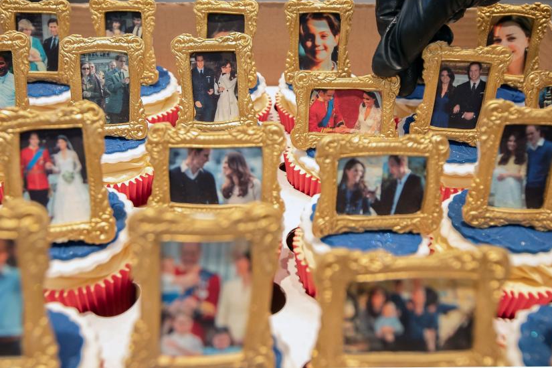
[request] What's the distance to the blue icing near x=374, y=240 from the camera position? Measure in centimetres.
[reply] ~43.8 cm
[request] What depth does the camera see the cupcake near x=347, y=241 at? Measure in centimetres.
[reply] ~43.7 cm
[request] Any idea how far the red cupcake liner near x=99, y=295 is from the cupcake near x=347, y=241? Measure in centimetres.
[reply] ~13.2 cm
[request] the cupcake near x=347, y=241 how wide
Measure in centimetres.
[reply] ~7.1 cm
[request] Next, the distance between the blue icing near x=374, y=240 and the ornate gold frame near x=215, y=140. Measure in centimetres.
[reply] ~9.6 cm
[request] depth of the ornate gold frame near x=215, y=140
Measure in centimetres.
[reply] ~42.4 cm
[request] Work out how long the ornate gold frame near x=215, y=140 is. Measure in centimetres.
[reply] ~6.6 cm
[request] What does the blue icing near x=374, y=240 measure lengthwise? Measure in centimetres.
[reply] ~5.8 cm
